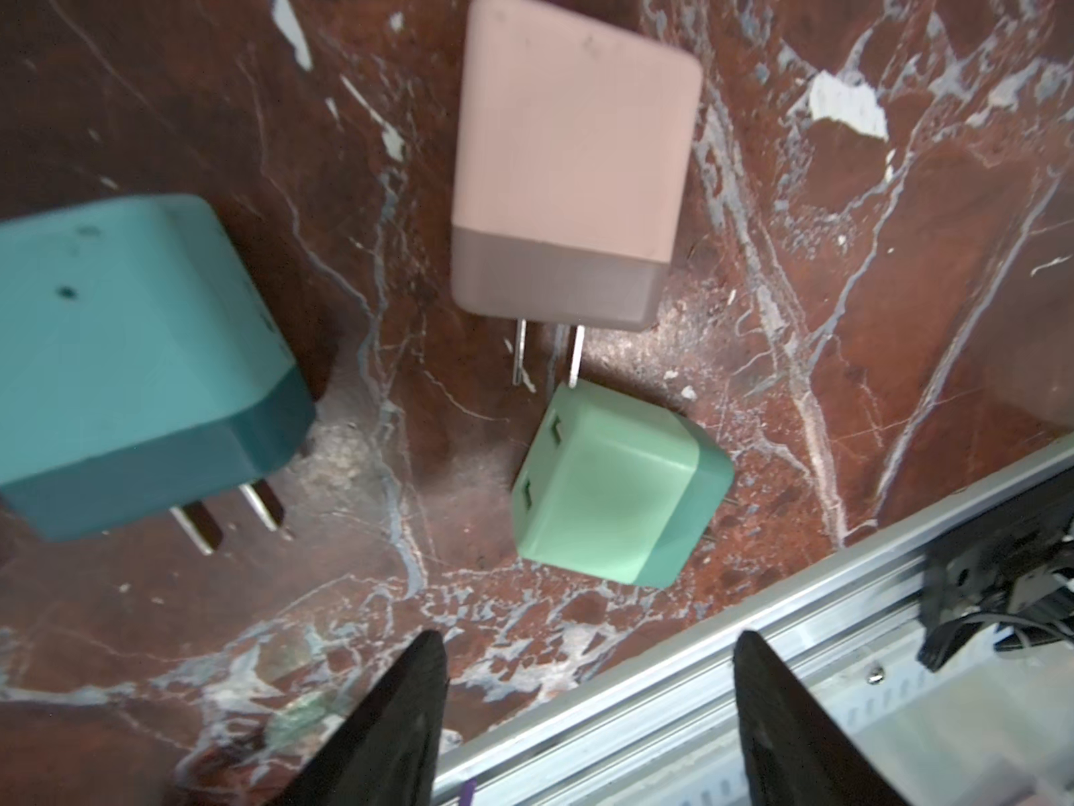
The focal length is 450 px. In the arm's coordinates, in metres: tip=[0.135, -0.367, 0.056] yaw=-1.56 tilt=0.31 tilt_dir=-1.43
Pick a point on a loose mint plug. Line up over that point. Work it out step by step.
Loose mint plug: at (614, 489)
Going straight down, the gripper lands at: (540, 516)
Error right in the picture ≈ 0.012 m
Error up in the picture ≈ 0.024 m
Picture right, in the arm's axes = (cos(yaw), sin(yaw)) = (cos(-1.56), sin(-1.56)) = (0.011, -1.000)
Picture up, in the arm's axes = (-sin(yaw), cos(yaw)) = (1.000, 0.011)
Move = error right × picture right + error up × picture up = 0.012 × (0.011, -1.000) + 0.024 × (1.000, 0.011) = (0.024, -0.012) m
Target = tip + move = (0.135, -0.367) + (0.024, -0.012) = (0.159, -0.379) m
Length of the move = √(0.024² + (-0.012)²) = 0.027 m
Lined up already (within 0.02 m)? 0.027 ≥ 0.02, so no
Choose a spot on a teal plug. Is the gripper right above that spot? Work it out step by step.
Teal plug: at (111, 363)
Going straight down, the gripper lands at: (540, 516)
Error right in the picture ≈ -0.069 m
Error up in the picture ≈ 0.061 m
Picture right, in the arm's axes = (cos(yaw), sin(yaw)) = (cos(-1.56), sin(-1.56)) = (0.011, -1.000)
Picture up, in the arm's axes = (-sin(yaw), cos(yaw)) = (1.000, 0.011)
Move = error right × picture right + error up × picture up = -0.069 × (0.011, -1.000) + 0.061 × (1.000, 0.011) = (0.060, 0.070) m
Target = tip + move = (0.135, -0.367) + (0.060, 0.070) = (0.195, -0.297) m
Length of the move = √(0.060² + 0.070²) = 0.092 m
Lined up (within 0.02 m)? 0.092 ≥ 0.02, so no
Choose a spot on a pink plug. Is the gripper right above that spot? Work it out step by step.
Pink plug: at (564, 160)
Going straight down, the gripper lands at: (540, 516)
Error right in the picture ≈ 0.002 m
Error up in the picture ≈ 0.088 m
Picture right, in the arm's axes = (cos(yaw), sin(yaw)) = (cos(-1.56), sin(-1.56)) = (0.011, -1.000)
Picture up, in the arm's axes = (-sin(yaw), cos(yaw)) = (1.000, 0.011)
Move = error right × picture right + error up × picture up = 0.002 × (0.011, -1.000) + 0.088 × (1.000, 0.011) = (0.088, -0.001) m
Target = tip + move = (0.135, -0.367) + (0.088, -0.001) = (0.223, -0.368) m
Length of the move = √(0.088² + (-0.001)²) = 0.088 m
Lined up (within 0.02 m)? 0.088 ≥ 0.02, so no
